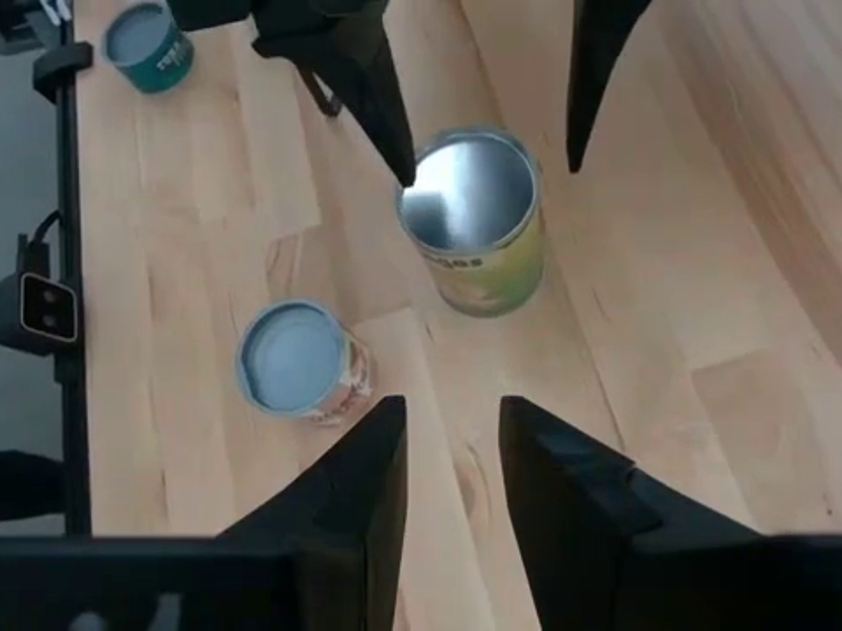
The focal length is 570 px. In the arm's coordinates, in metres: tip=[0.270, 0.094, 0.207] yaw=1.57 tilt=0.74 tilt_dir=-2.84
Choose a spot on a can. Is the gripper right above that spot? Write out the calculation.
Can: pixel (467, 209)
Spot straight below the gripper: (533, 481)
Offset right in the image ≈ -0.014 m
Offset up in the image ≈ 0.112 m
Image right, in the arm's axes = (cos(yaw), sin(yaw)) = (cos(1.57), sin(1.57)) = (0.001, 1.000)
Image up, in the arm's axes = (-sin(yaw), cos(yaw)) = (-1.000, 0.001)
Move = offset right × image right + offset up × image up = -0.014 × (0.001, 1.000) + 0.112 × (-1.000, 0.001) = (-0.112, -0.014) m
Target = tip + move = (0.270, 0.094) + (-0.112, -0.014) = (0.158, 0.080) m
Distance to move = √((-0.112)² + (-0.014)²) = 0.113 m
Lined up (within 0.02 m)? 0.113 ≥ 0.02, so no
